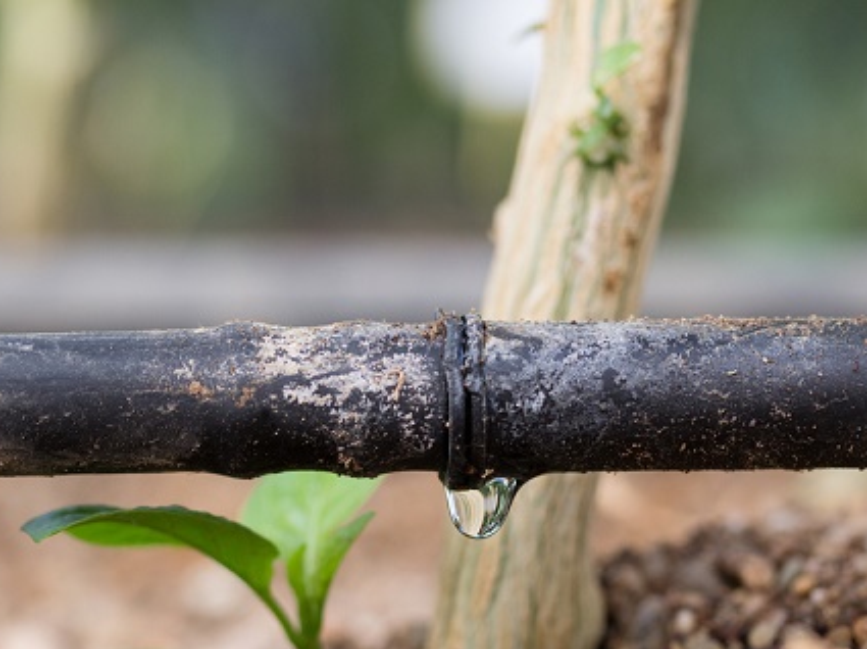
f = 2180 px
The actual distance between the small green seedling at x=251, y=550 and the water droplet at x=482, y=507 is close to 29 millimetres.
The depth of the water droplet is 239 millimetres.
